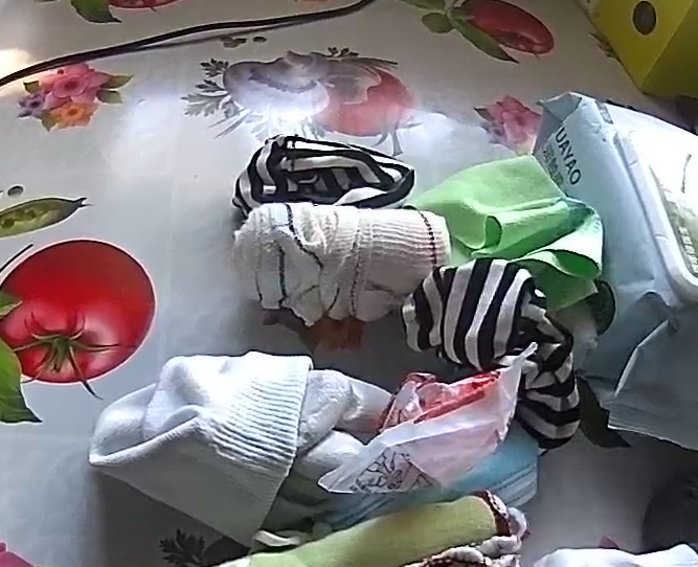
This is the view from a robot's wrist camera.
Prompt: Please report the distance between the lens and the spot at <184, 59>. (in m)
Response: 0.341

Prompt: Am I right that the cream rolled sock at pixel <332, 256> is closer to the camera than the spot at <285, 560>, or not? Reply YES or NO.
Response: NO

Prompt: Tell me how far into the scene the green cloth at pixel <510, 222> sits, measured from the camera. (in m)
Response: 0.251

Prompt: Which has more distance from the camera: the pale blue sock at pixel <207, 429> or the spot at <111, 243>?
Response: spot at <111, 243>

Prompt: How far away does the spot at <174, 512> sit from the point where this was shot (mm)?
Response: 210

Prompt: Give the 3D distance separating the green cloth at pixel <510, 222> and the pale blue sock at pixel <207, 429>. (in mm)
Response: 144

